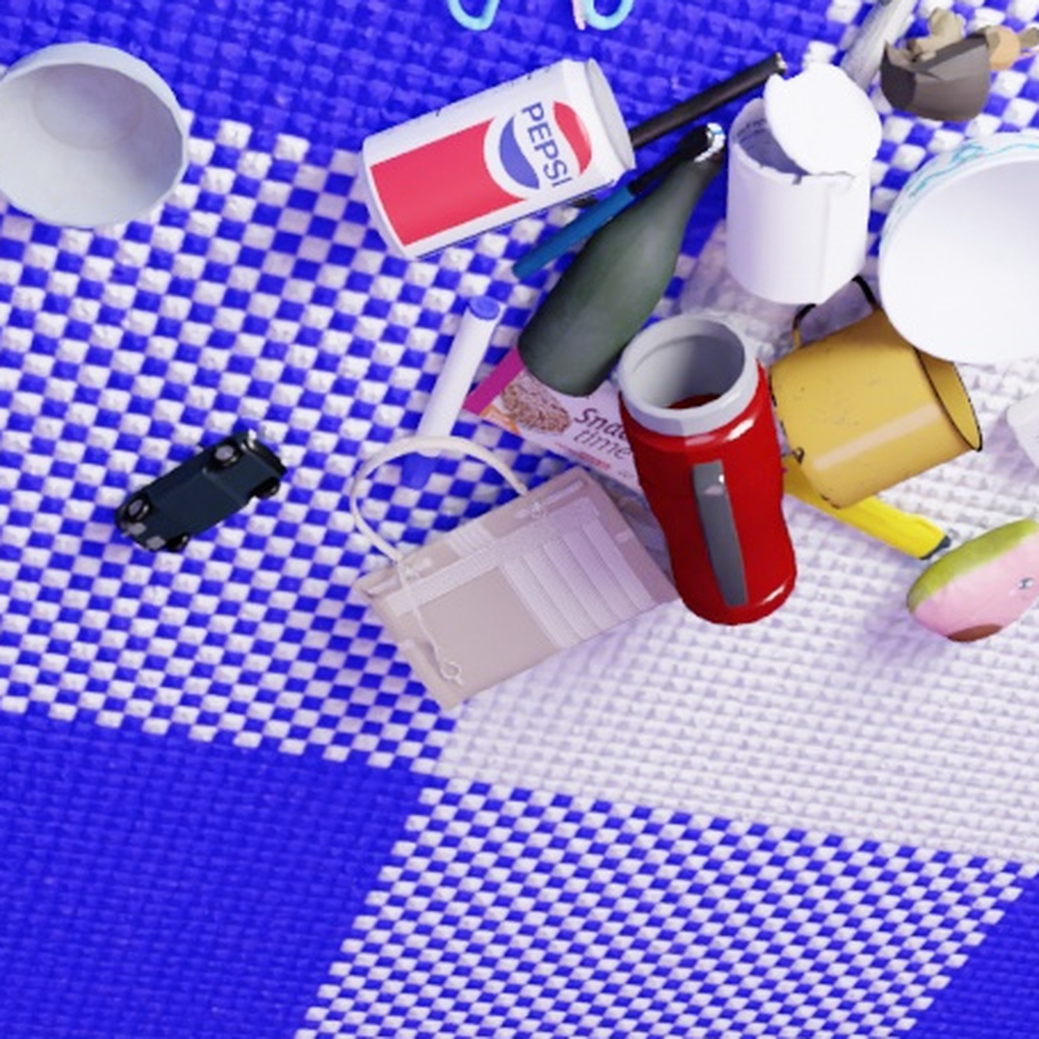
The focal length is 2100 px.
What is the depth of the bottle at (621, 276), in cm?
116.1
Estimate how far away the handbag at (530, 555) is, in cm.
127.9
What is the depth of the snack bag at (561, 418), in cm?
126.5
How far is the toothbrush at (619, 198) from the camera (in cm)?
113.5
